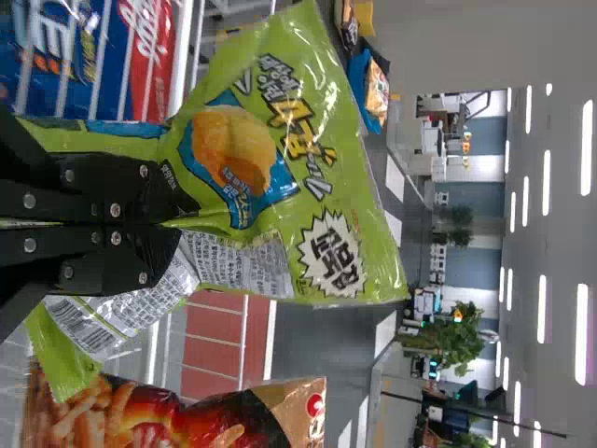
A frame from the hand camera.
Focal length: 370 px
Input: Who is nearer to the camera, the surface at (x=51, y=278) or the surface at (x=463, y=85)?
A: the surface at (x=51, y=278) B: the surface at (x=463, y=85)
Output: A
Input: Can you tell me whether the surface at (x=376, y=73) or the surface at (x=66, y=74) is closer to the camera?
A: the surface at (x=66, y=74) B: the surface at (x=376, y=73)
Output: A
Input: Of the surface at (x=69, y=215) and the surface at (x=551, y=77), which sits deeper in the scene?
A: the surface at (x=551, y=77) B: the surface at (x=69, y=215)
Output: A
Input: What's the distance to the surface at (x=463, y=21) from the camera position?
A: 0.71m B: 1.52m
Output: B
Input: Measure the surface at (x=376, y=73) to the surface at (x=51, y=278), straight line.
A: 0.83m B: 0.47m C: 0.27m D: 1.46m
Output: D
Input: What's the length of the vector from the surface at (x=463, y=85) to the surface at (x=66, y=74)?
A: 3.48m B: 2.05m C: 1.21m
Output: B
